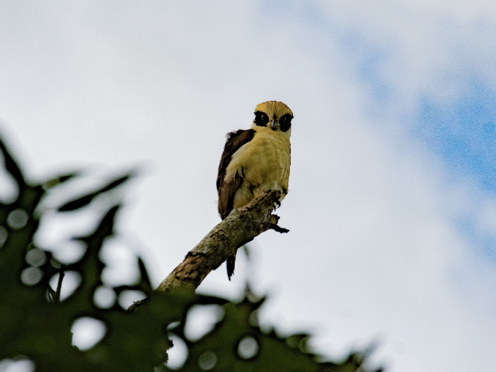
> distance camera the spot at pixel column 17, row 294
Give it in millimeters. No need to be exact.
The scene depth at the spot at pixel column 17, row 294 is 809 mm.
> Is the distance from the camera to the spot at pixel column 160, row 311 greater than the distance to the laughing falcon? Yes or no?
No.
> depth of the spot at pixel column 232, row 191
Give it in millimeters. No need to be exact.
The spot at pixel column 232, row 191 is at a depth of 1780 mm.
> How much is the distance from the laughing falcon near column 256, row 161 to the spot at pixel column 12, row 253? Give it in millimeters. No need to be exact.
The estimated distance from the spot at pixel column 12, row 253 to the laughing falcon near column 256, row 161 is 1010 mm.
